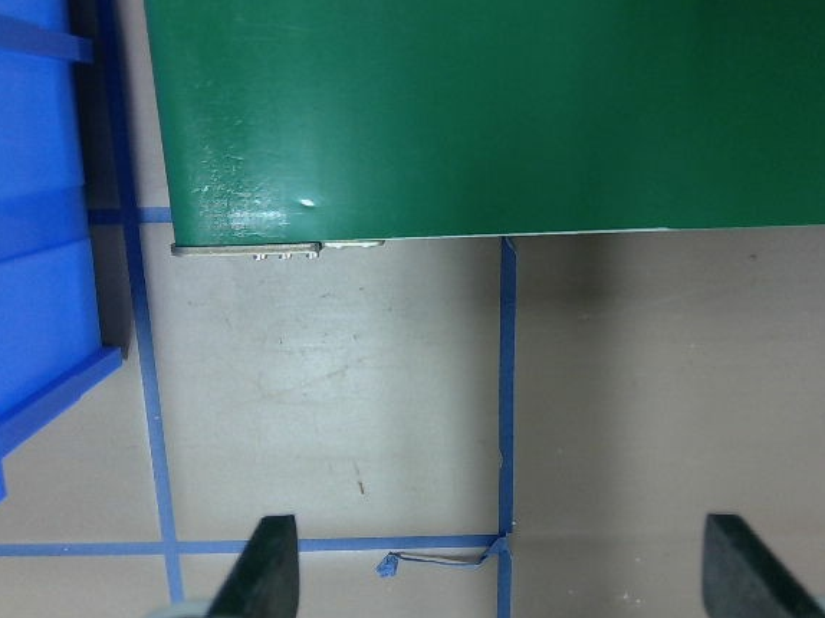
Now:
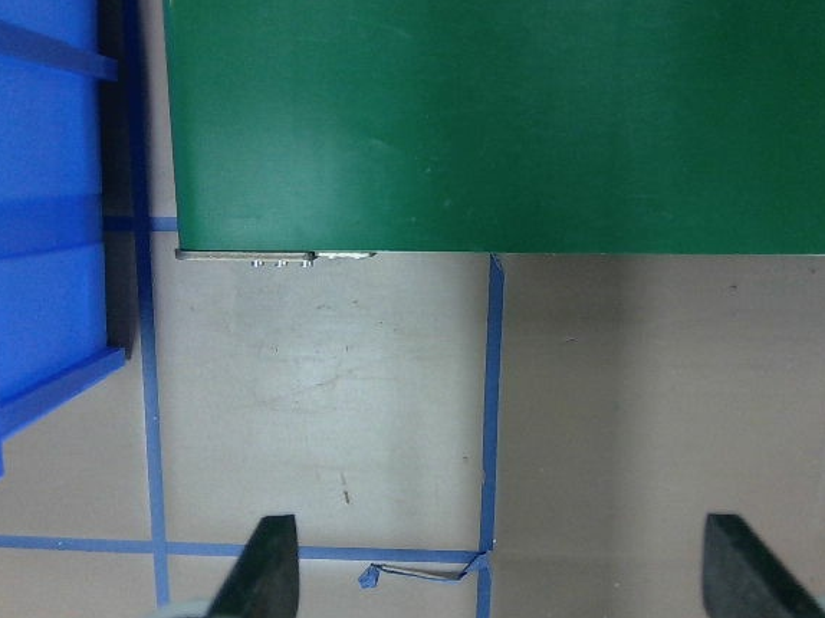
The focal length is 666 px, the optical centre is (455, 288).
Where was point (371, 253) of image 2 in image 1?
[379, 242]
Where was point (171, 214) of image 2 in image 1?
[162, 205]
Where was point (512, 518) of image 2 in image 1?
[531, 500]
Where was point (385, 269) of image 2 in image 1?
[392, 254]
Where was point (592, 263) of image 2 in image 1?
[607, 238]
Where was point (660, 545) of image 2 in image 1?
[681, 519]
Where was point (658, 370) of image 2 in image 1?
[677, 344]
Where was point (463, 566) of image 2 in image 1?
[483, 550]
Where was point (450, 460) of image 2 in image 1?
[466, 446]
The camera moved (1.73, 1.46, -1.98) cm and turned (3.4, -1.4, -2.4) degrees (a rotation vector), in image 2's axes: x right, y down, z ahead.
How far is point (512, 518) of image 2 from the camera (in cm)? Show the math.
In image 1: (531, 500)
Lens distortion: small
Corrected for the turn = (531, 500) rotated by (-3.4, 1.4, 2.4) degrees = (539, 549)
Shift in y = 549 - 518 = 31 px
Pixels from centre = 549 - 288 = 261 px
Depth = (focal length * move down - pixels from centre * move ahead) / shift = (666 * 1.46 - 261 * (-1.98)) / 31 = (972.36 - (-516.78)) / 31 = 1489.14 / 31 = 48.0 cm
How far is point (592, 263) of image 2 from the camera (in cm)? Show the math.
In image 1: (607, 238)
Lens distortion: small
Corrected for the turn = (607, 238) rotated by (-3.4, 1.4, 2.4) degrees = (625, 284)
Shift in x = 625 - 592 = 33 px
Pixels from centre = 625 - 455 = 170 px
Depth = (focal length * move right - pixels from centre * move ahead) / shift = (666 * 1.73 - 170 * (-1.98)) / 33 = (1152.18 - (-336.6)) / 33 = 1488.78 / 33 = 45.1 cm
